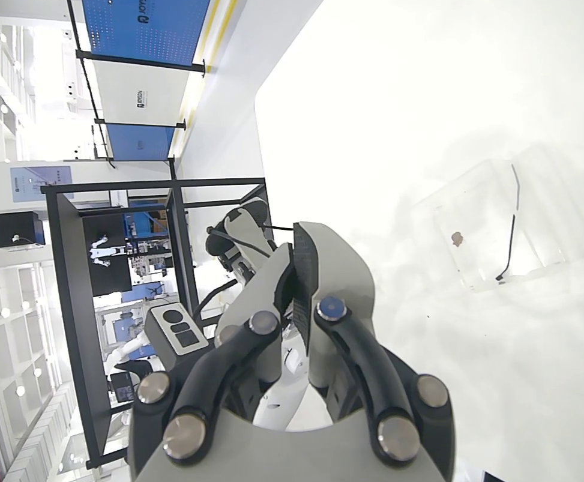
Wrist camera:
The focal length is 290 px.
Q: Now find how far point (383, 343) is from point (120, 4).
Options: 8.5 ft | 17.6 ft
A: 8.5 ft
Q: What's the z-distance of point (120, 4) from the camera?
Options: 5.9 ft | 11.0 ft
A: 5.9 ft
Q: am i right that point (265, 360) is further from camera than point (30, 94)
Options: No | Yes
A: No
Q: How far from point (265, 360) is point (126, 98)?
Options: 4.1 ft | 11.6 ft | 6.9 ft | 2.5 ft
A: 11.6 ft
